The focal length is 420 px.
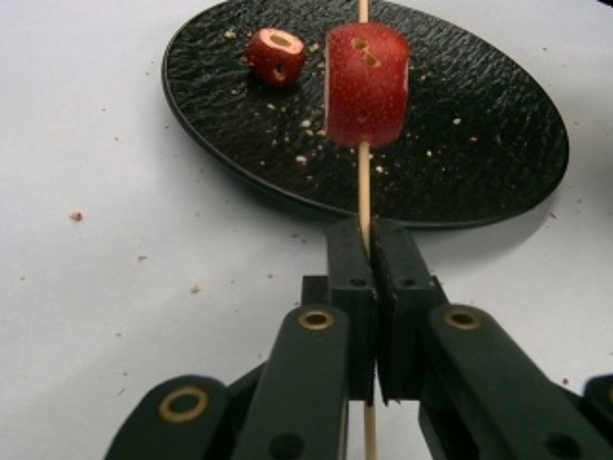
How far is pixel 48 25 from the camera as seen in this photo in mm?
247

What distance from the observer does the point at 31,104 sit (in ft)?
0.656

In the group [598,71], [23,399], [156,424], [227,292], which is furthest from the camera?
[598,71]

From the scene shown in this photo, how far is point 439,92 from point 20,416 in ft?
0.790

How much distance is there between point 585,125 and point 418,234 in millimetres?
171

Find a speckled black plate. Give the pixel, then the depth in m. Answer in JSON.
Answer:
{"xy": [493, 144], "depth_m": 0.209}

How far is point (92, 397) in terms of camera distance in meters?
0.121

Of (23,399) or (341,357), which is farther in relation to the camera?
(23,399)

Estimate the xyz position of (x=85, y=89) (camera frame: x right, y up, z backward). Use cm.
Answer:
(-11.1, 7.1, -21.3)

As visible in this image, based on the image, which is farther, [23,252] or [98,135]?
[98,135]

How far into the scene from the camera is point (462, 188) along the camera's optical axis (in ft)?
0.592

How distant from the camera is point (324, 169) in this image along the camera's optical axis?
17.8 centimetres

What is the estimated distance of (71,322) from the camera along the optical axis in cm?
13.5

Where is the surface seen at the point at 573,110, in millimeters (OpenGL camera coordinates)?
(181, 81, -273)

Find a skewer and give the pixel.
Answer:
(361, 186)

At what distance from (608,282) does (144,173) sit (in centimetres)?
20.7

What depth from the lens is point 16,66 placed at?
217 millimetres

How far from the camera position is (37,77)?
21.4 centimetres

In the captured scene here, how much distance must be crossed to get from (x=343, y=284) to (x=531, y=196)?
13.3 centimetres
